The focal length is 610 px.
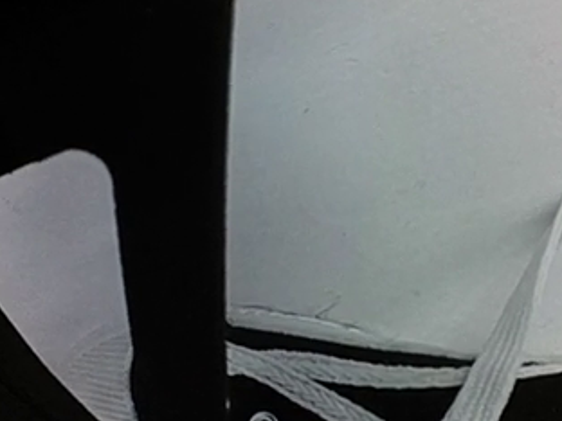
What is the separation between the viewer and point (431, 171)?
0.563ft

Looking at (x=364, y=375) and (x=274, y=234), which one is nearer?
(x=364, y=375)

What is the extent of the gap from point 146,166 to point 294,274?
5.55 inches

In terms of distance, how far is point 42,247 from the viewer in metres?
0.257

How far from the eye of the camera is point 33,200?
26.7cm

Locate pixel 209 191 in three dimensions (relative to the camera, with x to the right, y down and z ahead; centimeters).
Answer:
(-0.6, -0.2, 5.3)

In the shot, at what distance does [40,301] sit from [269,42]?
146 millimetres

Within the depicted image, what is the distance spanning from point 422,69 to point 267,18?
65 millimetres

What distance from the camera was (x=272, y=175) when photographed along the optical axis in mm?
200

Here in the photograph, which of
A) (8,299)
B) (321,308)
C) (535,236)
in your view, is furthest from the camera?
(8,299)

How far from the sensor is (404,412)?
0.103 metres

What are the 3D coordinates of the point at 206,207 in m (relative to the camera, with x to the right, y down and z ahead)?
(-0.007, 0.000, 0.054)

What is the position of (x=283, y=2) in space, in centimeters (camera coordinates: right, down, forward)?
(0.0, -7.5, 21.3)

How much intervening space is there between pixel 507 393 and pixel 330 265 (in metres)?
0.092

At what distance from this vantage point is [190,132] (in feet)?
0.162

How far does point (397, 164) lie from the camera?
178 mm

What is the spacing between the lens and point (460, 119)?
0.170 m

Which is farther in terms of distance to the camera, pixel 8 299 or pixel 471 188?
pixel 8 299

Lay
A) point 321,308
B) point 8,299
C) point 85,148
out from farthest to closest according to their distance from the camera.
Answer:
point 8,299 > point 321,308 > point 85,148

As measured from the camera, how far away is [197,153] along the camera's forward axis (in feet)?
0.166

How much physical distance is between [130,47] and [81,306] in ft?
0.693
